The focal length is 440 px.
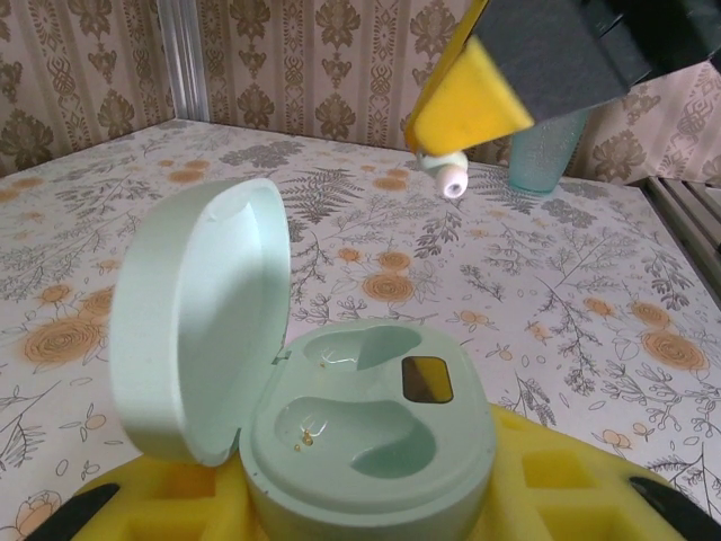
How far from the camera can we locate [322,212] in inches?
17.67

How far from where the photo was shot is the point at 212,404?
69 millimetres

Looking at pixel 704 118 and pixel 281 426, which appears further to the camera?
pixel 704 118

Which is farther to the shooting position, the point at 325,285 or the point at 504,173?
the point at 504,173

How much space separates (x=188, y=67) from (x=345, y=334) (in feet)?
2.49

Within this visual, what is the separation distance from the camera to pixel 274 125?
0.74 m

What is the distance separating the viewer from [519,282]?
36.0 centimetres

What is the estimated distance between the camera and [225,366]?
0.08 m

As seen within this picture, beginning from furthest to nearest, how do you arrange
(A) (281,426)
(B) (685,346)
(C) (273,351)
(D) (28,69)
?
1. (D) (28,69)
2. (B) (685,346)
3. (C) (273,351)
4. (A) (281,426)

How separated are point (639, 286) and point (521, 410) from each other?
19.7 centimetres

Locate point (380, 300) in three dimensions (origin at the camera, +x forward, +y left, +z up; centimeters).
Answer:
(32.7, -1.2, -2.2)

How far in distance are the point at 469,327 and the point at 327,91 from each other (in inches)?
20.17

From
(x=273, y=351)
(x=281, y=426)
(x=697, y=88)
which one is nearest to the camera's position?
(x=281, y=426)

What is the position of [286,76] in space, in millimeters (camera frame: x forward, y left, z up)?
(690, 123, 308)

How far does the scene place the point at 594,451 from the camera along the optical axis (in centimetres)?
6.8

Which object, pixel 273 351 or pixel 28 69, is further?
pixel 28 69

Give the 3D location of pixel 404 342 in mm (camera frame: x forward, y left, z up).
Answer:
(96, -9, -15)

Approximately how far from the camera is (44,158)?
0.54 m

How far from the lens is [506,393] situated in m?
0.26

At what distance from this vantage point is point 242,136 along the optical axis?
653 mm

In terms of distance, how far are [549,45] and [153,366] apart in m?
0.14

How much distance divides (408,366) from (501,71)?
0.10m
